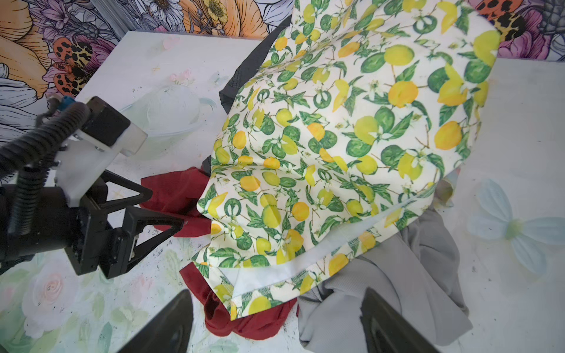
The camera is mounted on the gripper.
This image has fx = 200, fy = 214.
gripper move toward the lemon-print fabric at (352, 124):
right 7.7 centimetres / up 5.1 centimetres / forward 14.0 centimetres
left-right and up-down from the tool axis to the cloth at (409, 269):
right 13.4 centimetres / down 6.9 centimetres
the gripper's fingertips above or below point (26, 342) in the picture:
above
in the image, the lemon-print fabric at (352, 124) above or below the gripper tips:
above
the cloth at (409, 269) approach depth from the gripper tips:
7.8 centimetres
